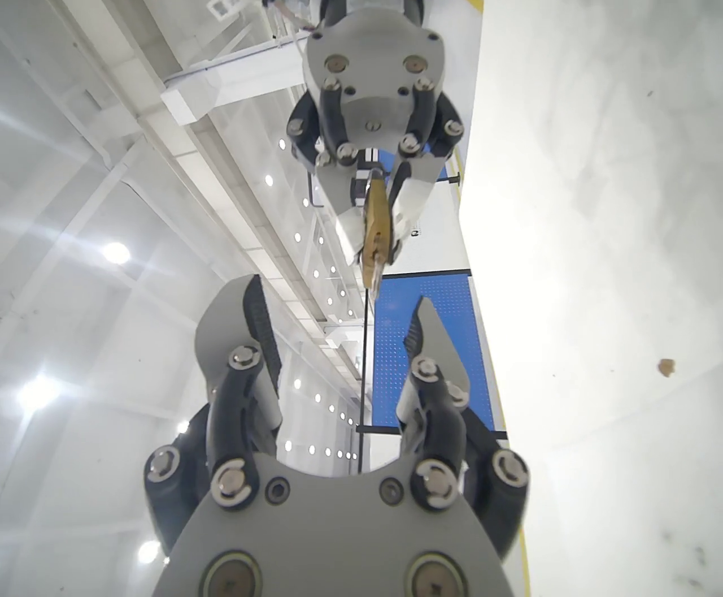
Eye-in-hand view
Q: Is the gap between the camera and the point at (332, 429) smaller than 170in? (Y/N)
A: N.
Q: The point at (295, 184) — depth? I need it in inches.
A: 240.3
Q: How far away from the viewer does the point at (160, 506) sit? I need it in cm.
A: 6.0
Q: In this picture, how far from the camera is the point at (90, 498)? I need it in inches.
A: 99.5
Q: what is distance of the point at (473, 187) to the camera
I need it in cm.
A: 57.5
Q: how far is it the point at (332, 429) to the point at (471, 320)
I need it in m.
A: 5.270
